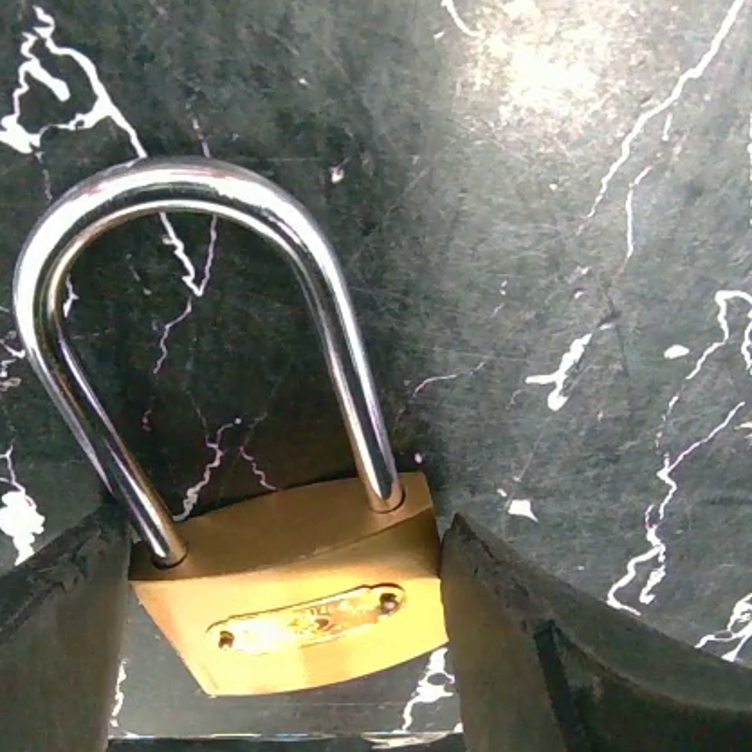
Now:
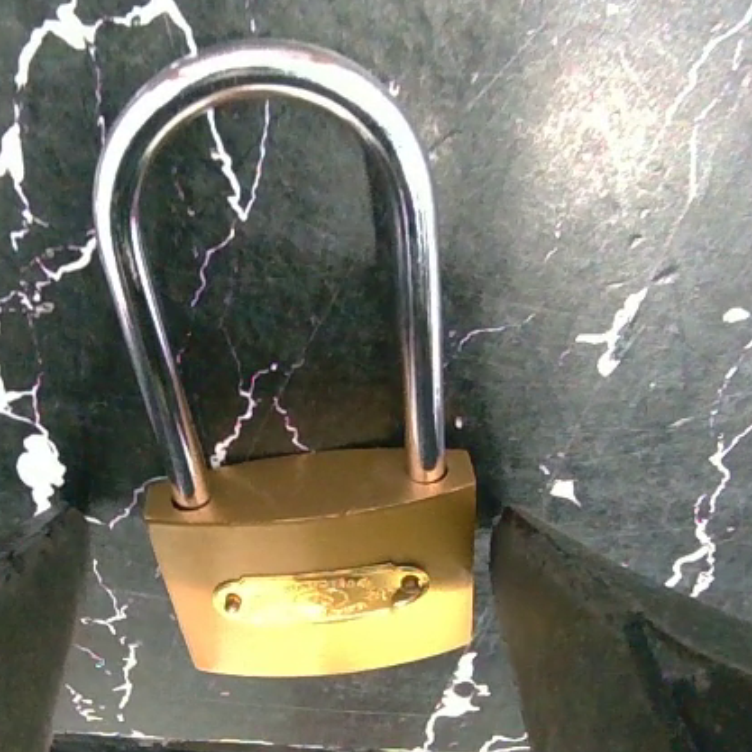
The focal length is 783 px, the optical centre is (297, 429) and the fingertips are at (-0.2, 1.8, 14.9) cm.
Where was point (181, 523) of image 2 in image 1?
[163, 580]
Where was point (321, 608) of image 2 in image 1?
[309, 633]
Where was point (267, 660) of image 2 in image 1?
[265, 682]
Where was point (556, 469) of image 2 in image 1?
[512, 492]
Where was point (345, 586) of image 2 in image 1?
[327, 612]
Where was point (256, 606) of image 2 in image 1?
[248, 640]
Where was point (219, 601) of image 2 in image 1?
[212, 640]
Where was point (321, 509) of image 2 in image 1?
[292, 551]
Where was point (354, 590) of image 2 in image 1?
[336, 614]
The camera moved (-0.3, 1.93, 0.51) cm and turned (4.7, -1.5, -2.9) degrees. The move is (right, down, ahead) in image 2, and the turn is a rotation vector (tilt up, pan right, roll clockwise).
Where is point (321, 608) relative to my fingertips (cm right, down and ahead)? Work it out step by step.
Same point in image 1: (309, 633)
Lens distortion: small
Corrected for the turn = (309, 633) rotated by (-4.7, 1.5, 2.9) degrees = (318, 704)
Parallax in y = 704 − 608 = 96 px
Pixels from centre = 704 − 429 = 275 px
Depth = (focal length × move down − pixels from centre × move ahead) ÷ parallax = (783 × 1.93 − 275 × 0.51) ÷ 96 = (1511.19 − 140.25) ÷ 96 = 1370.94 ÷ 96 = 14.3 cm
Right of the camera = (x − centre x) × depth ÷ focal length = (321 − 297) × 14.3 ÷ 783 = 0.4 cm
Down from the camera = (y − centre y) × depth ÷ focal length = (608 − 429) × 14.3 ÷ 783 = 3.3 cm
From the fingertips = (right, down, depth) − fingertips = (0.4, 3.3, 14.3) − (-0.2, 1.8, 14.9) = (0.6, 1.5, -0.6) cm
Between the fingers? yes
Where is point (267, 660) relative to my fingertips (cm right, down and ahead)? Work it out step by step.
Same point in image 1: (265, 682)
Lens distortion: small
Corrected for the turn = (265, 682) rotated by (-4.7, 1.5, 2.9) degrees = (270, 753)
Parallax in y = 753 − 660 = 93 px
Pixels from centre = 753 − 429 = 324 px
Depth = (focal length × move down − pixels from centre × move ahead) ÷ parallax = (783 × 1.93 − 324 × 0.51) ÷ 93 = (1511.19 − 165.24) ÷ 93 = 1345.95 ÷ 93 = 14.5 cm
Right of the camera = (x − centre x) × depth ÷ focal length = (267 − 297) × 14.5 ÷ 783 = -0.6 cm
Down from the camera = (y − centre y) × depth ÷ focal length = (660 − 429) × 14.5 ÷ 783 = 4.3 cm
From the fingertips = (right, down, depth) − fingertips = (-0.6, 4.3, 14.5) − (-0.2, 1.8, 14.9) = (-0.4, 2.5, -0.4) cm
Between the fingers? maybe
